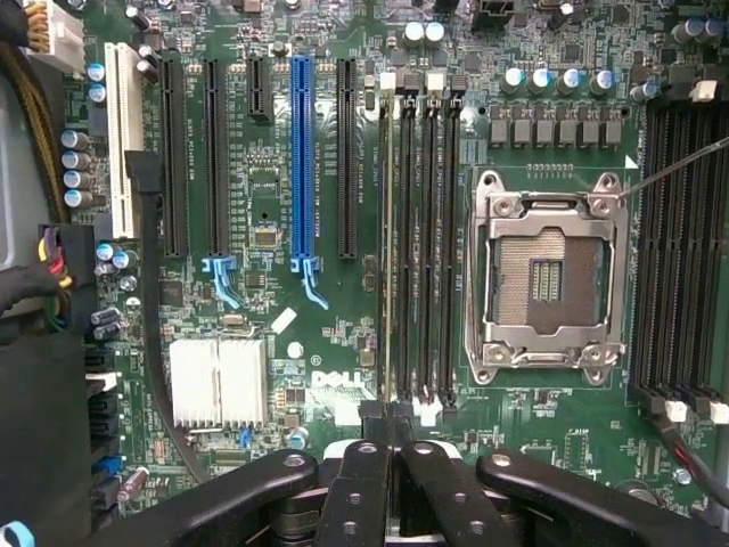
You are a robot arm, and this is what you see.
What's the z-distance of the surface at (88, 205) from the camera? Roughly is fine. 21cm.
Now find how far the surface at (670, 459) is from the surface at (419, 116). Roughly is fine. 21cm.
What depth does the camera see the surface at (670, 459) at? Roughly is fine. 23cm.
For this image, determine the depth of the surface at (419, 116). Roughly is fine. 21cm.
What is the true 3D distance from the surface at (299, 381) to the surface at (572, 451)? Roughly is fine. 14cm.
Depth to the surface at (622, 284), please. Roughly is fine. 21cm.
